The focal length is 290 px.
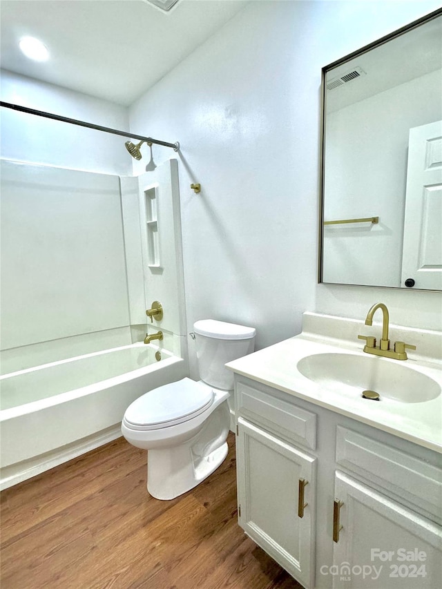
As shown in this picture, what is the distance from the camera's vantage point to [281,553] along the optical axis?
41.5 inches

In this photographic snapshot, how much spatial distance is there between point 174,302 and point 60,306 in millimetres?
930

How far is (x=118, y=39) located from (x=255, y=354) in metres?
2.03

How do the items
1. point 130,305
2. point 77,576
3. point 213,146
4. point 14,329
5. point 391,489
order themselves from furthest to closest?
1. point 130,305
2. point 14,329
3. point 213,146
4. point 77,576
5. point 391,489

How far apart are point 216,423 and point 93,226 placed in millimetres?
1851

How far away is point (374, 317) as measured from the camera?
1229 mm

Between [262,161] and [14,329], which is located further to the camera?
[14,329]

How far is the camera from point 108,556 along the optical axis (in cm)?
124

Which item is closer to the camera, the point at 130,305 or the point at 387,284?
the point at 387,284

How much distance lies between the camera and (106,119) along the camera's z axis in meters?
2.49

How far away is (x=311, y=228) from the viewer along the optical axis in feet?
4.58

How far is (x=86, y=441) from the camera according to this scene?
1925mm

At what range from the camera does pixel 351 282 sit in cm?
128

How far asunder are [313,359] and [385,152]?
860mm

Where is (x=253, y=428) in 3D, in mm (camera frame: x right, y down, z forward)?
(122, 499, 1087)

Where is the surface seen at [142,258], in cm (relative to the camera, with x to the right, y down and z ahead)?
(-71, -32, 263)

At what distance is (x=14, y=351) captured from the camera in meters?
2.18

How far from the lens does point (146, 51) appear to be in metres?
1.87

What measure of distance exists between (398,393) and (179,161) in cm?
194

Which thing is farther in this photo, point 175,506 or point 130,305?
point 130,305

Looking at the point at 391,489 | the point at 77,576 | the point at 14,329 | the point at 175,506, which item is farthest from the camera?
the point at 14,329

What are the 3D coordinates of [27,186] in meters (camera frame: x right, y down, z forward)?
(-1.42, -0.80, 2.15)

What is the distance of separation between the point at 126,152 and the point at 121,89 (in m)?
0.48
